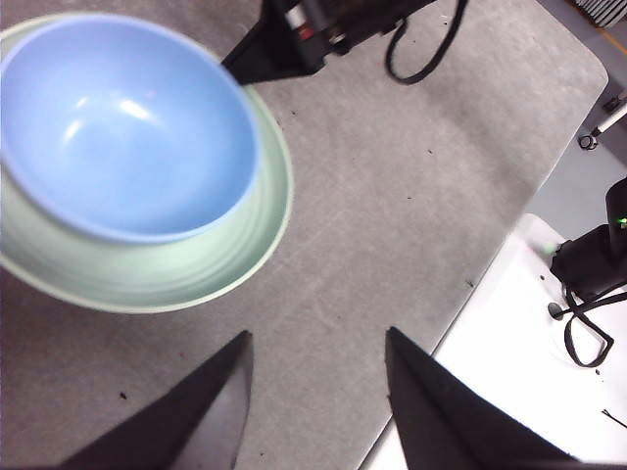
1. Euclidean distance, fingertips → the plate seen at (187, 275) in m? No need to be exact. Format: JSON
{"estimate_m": 0.18}
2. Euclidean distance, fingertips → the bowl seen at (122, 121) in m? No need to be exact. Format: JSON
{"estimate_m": 0.23}
